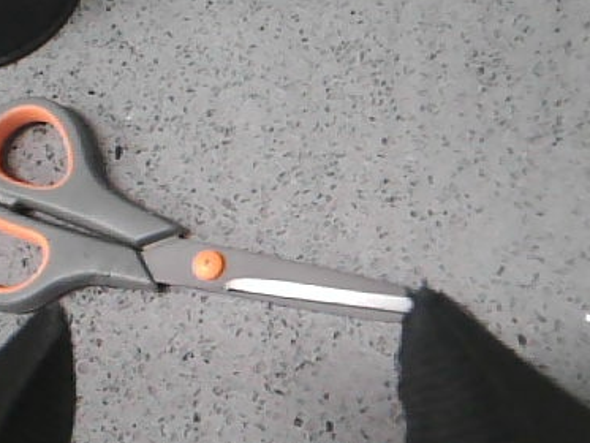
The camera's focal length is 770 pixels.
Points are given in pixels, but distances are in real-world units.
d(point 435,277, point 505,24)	0.099 m.
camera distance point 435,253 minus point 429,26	-0.038 m.
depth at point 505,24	0.277 m.
